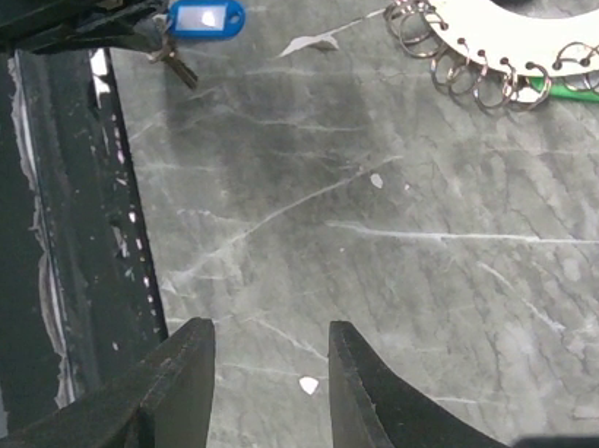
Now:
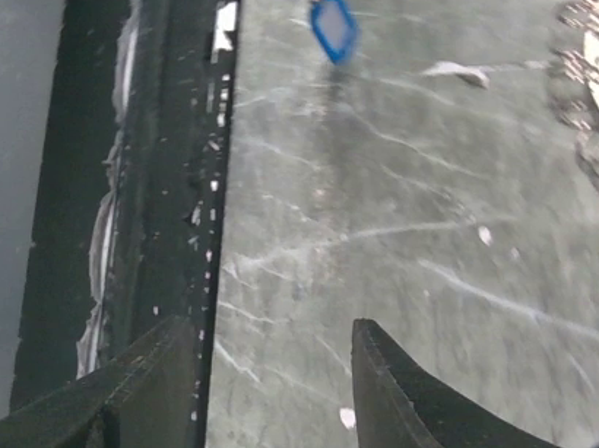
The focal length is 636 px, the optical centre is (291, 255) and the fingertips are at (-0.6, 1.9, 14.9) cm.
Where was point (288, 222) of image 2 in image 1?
[205, 228]
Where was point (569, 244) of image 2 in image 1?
[450, 163]
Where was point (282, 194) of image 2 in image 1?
[192, 205]
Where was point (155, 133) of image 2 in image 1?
[68, 188]
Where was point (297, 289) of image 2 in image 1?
[230, 285]
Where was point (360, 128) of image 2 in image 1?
[242, 123]
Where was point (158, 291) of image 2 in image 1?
[112, 328]
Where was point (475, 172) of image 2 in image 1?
[351, 127]
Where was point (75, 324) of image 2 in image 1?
[49, 382]
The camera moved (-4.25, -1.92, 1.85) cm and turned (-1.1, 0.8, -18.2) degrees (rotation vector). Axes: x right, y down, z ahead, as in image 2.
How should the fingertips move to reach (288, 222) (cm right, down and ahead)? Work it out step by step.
Same point in image 1: (205, 228)
Lens distortion: small
Corrected for the turn = (205, 228) rotated by (1.1, -0.8, 18.2) degrees = (211, 189)
Shift in x = 211 - 288 = -77 px
Pixels from centre = 211 - 291 = -80 px
Depth = (focal length * move right - pixels from centre * move ahead) / shift = (636 * (-4.25) - (-80) * 1.85) / (-77) = (-2703 - (-148)) / (-77) = -2555 / (-77) = 33.2 cm
Right of the camera = (x - centre x) * depth / focal length = (288 - 291) * 33.2 / 636 = -0.2 cm
Down from the camera = (y - centre y) * depth / focal length = (222 - 255) * 33.2 / 636 = -1.7 cm
From the fingertips = (right, down, depth) - fingertips = (-0.2, -1.7, 33.2) - (-0.6, 1.9, 14.9) = (0.4, -3.6, 18.3) cm
If I closed now, would that point be between the fingertips? no
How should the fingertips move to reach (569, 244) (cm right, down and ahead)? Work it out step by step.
Same point in image 1: (450, 163)
Lens distortion: small
Corrected for the turn = (450, 163) rotated by (1.1, -0.8, 18.2) degrees = (464, 204)
Shift in x = 464 - 569 = -105 px
Pixels from centre = 464 - 291 = 173 px
Depth = (focal length * move right - pixels from centre * move ahead) / shift = (636 * (-4.25) - 173 * 1.85) / (-105) = (-2703 - 320.05) / (-105) = -3023.05 / (-105) = 28.8 cm
Right of the camera = (x - centre x) * depth / focal length = (569 - 291) * 28.8 / 636 = 12.6 cm
Down from the camera = (y - centre y) * depth / focal length = (244 - 255) * 28.8 / 636 = -0.5 cm
From the fingertips = (right, down, depth) - fingertips = (12.6, -0.5, 28.8) - (-0.6, 1.9, 14.9) = (13.2, -2.4, 13.9) cm
If I closed now, would that point be between the fingertips? no
